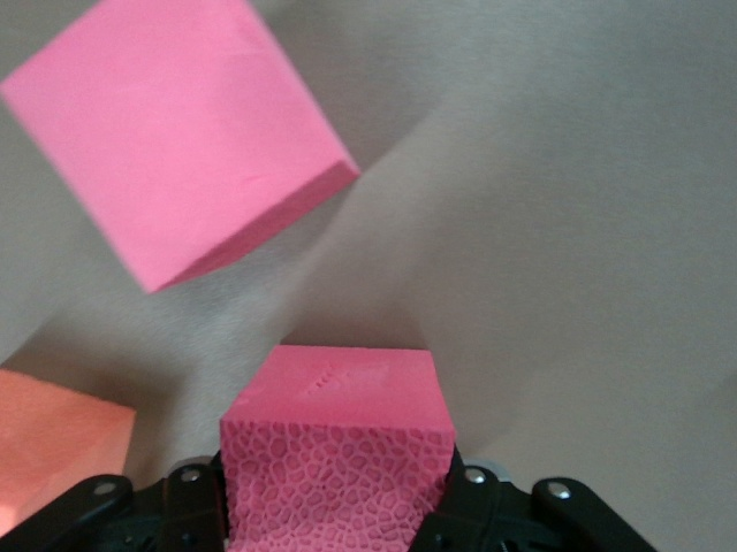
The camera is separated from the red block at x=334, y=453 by 11.2 cm.
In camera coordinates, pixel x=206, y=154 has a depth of 10.3 cm.
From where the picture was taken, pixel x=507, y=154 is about 15.8 cm away.
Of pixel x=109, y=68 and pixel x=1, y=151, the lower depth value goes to pixel x=109, y=68.
